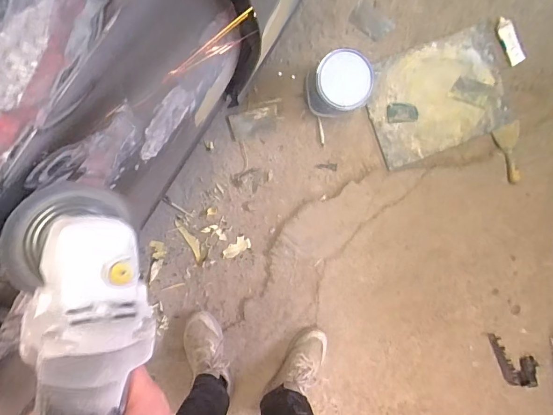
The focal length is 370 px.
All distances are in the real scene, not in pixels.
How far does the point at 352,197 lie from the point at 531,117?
0.624 m

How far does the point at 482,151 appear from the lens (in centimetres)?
118.1

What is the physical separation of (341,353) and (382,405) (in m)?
0.227

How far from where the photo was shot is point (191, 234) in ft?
3.649

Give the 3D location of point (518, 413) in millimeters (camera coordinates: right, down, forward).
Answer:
(803, 682, 1231)

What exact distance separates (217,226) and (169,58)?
0.831m

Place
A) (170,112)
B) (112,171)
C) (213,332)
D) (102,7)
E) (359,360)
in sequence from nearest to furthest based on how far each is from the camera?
1. (102,7)
2. (112,171)
3. (170,112)
4. (213,332)
5. (359,360)

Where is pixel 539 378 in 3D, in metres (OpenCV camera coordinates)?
(0.854, 0.555, 1.205)

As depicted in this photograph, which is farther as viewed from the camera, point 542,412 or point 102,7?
point 542,412

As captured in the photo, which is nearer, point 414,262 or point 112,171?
point 112,171

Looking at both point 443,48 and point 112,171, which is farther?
point 443,48

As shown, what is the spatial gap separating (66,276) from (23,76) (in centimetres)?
11.4

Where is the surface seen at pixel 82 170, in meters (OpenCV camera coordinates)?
(-0.157, -0.030, 0.300)

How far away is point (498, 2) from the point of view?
113.8cm

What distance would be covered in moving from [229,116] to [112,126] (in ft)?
2.663

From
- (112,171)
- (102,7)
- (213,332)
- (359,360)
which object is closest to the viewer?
(102,7)

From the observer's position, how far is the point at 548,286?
118.3 cm

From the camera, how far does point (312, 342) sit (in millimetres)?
1110

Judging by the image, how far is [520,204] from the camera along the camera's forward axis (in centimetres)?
118.0

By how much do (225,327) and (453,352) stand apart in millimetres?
741

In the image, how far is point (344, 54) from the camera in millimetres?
939

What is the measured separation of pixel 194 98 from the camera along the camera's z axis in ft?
1.408

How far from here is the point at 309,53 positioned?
110.2cm
